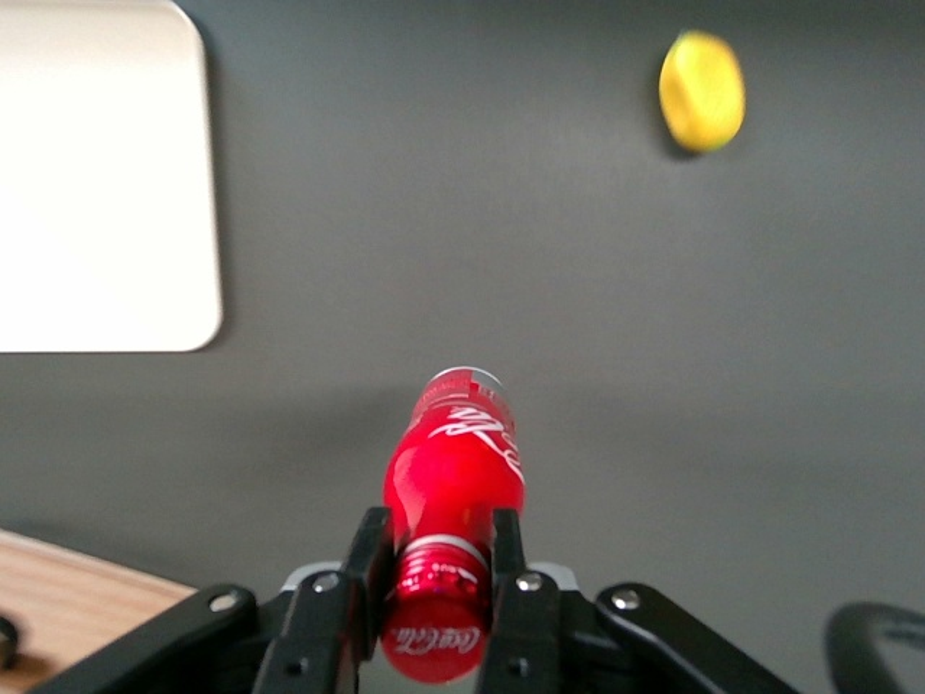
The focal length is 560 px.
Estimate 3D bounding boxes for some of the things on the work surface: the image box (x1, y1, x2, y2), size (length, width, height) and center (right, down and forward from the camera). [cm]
- yellow lemon: [659, 30, 746, 152]; [8.4, 5.4, 4.5]; [18.1, -19.4, 42.5] cm

